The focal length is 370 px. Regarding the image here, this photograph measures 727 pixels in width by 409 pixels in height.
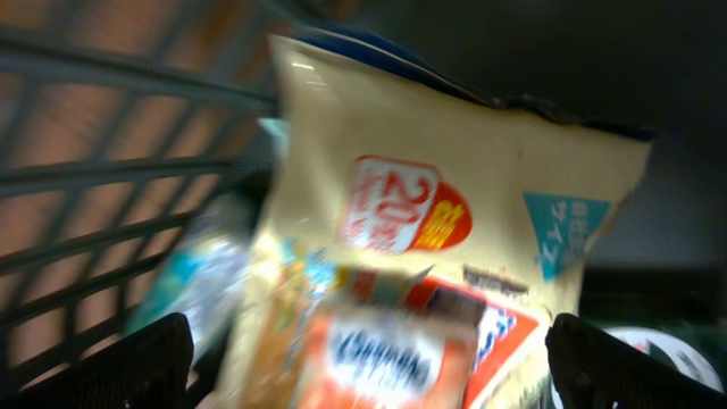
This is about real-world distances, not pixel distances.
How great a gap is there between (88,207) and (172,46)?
6.1 centimetres

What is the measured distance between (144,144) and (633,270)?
0.609 ft

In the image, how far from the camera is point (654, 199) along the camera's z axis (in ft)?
0.467

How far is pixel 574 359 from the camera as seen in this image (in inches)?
3.11

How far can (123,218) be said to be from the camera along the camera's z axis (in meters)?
0.135

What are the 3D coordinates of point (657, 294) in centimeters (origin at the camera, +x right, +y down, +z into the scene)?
(11.5, 3.5, 14.4)

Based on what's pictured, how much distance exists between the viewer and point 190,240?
15.2 cm

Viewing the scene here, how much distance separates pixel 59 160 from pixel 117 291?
9.8 cm

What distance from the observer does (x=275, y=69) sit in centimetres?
13.4

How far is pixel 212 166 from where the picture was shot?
0.154m

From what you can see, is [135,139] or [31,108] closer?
[31,108]

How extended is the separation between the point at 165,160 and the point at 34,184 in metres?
0.038

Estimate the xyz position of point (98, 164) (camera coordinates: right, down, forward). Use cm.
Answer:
(-7.7, -1.2, 10.5)

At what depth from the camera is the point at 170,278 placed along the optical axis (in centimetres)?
14.7

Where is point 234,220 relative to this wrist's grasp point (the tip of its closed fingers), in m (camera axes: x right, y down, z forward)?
(-0.055, -0.027, 0.062)

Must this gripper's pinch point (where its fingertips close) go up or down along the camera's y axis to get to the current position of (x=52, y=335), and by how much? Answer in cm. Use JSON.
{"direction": "down", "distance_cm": 1.9}

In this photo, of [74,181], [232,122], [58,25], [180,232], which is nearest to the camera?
[58,25]

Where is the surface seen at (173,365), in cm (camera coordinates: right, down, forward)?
(-4.7, 3.9, 8.9)

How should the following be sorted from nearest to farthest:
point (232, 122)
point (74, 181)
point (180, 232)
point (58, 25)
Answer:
point (58, 25) < point (74, 181) < point (232, 122) < point (180, 232)

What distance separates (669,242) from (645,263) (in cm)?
1.1

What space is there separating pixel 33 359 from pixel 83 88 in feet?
0.406

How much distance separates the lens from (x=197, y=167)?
14.6 centimetres

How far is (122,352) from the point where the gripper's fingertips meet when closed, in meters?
0.053

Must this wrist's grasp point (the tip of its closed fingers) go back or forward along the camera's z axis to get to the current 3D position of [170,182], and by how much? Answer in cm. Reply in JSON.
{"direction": "forward", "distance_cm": 4.5}

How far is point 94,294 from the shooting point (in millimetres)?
157

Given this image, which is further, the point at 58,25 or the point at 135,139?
the point at 135,139

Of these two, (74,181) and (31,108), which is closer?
(31,108)
